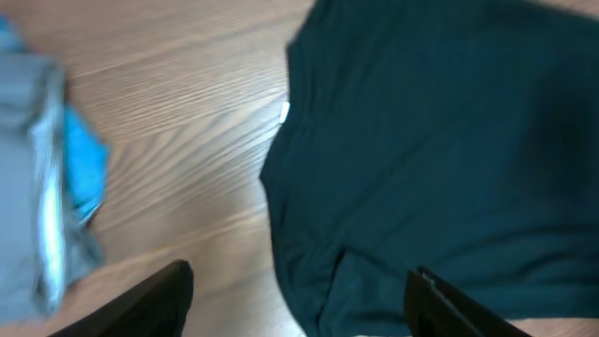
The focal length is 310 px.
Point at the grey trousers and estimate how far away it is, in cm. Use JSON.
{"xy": [27, 196], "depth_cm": 26.5}
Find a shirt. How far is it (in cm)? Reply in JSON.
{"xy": [440, 140], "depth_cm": 40.9}
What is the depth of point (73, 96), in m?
0.34
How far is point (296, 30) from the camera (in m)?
0.38
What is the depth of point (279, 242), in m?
0.37
